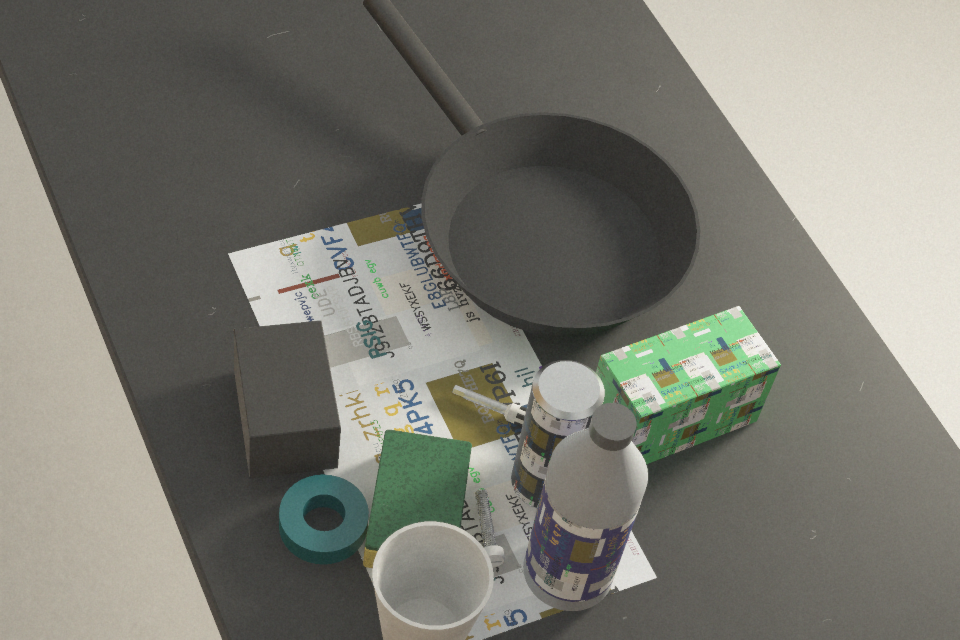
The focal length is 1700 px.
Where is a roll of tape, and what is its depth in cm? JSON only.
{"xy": [323, 541], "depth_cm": 126.2}
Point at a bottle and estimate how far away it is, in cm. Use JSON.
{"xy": [586, 511], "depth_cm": 115.8}
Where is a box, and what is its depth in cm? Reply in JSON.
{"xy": [286, 399], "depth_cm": 128.7}
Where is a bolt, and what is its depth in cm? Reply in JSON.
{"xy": [488, 529], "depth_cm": 129.0}
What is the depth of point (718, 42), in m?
2.603
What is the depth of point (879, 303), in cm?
232.4
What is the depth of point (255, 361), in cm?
130.5
